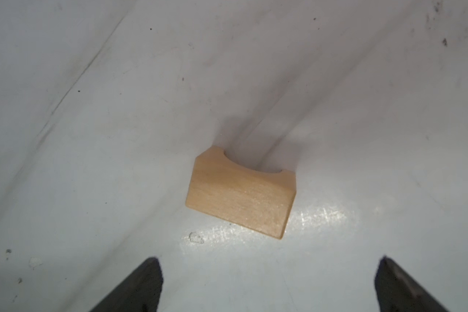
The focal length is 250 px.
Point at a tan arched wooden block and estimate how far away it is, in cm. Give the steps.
Position in the image: (240, 193)
Edge pixels: (192, 174), (292, 207)
Size in pixels = √((292 - 192)² + (207 - 174)²) = 105 px
True size ≈ 5.8 cm
Distance from the camera = focal length × true size / size in pixels = 250 × 5.8 / 105 = 13.8 cm
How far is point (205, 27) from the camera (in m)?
0.154
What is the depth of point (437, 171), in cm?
15.2
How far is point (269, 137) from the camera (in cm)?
16.1
